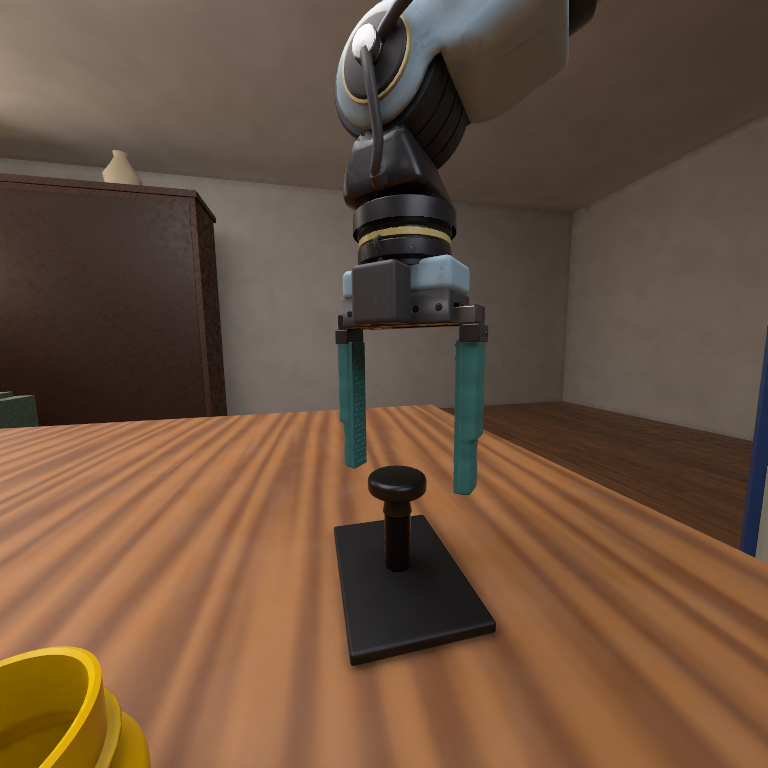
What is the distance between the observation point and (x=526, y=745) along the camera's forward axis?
13.9 cm

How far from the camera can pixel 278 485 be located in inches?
15.99

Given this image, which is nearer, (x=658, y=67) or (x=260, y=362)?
(x=658, y=67)

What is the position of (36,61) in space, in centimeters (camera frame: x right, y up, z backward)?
(-248.0, 230.2, -225.2)

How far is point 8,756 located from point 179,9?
10.542 feet

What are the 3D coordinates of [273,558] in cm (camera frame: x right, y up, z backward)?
(-9.3, -14.7, -26.5)

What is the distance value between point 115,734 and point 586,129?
4.394m

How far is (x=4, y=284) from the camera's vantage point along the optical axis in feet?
8.837

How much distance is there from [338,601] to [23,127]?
194.77 inches

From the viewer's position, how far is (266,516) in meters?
0.332

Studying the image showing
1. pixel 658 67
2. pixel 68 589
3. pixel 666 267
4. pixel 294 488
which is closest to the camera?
pixel 68 589

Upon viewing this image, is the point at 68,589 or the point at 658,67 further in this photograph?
the point at 658,67

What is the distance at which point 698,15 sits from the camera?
199.5cm

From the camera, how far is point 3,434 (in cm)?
67.4

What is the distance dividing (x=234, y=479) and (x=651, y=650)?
433 mm

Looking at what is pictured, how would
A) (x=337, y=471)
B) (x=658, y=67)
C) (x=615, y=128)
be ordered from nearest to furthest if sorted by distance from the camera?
(x=337, y=471), (x=658, y=67), (x=615, y=128)

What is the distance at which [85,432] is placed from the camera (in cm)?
68.2

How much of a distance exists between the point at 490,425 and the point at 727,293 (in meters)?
2.660

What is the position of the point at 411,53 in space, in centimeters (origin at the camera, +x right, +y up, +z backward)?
(1.4, 17.3, -16.5)

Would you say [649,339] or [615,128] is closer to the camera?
[615,128]

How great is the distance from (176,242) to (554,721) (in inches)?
147.58

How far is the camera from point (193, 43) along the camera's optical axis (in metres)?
2.134

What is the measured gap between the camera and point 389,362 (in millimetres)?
4568
